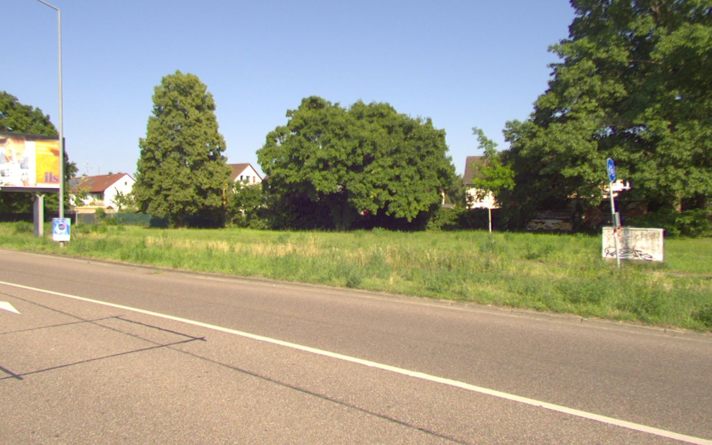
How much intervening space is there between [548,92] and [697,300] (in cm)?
3125

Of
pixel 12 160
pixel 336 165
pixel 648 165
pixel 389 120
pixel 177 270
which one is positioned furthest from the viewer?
pixel 389 120

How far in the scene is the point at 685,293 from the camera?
8778 millimetres

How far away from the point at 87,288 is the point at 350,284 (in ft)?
18.3

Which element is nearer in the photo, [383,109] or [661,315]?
[661,315]

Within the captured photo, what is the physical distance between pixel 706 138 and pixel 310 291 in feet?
88.6

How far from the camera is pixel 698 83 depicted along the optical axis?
32204mm

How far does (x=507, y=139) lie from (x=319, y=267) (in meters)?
27.3

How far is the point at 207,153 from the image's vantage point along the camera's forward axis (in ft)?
158

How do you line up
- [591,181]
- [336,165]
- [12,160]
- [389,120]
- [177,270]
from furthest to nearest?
[389,120]
[336,165]
[591,181]
[12,160]
[177,270]

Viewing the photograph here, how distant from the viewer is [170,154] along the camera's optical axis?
4786 centimetres

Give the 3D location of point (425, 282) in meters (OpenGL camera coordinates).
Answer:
(1.36, -1.15, -10.71)

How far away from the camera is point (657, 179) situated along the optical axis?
2953 centimetres

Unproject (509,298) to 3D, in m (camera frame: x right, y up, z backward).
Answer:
(2.52, -1.21, -9.05)

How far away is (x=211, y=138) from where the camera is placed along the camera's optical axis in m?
48.6

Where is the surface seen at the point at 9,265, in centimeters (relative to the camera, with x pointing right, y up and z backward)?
(-1105, -133, -1593)

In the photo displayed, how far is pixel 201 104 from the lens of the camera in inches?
1991

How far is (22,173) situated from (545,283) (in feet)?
82.5

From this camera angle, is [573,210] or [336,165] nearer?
[336,165]

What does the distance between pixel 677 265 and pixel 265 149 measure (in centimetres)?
3187

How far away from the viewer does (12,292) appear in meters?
9.80

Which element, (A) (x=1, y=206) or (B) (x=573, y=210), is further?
(A) (x=1, y=206)

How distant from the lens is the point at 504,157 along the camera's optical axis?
39779 millimetres
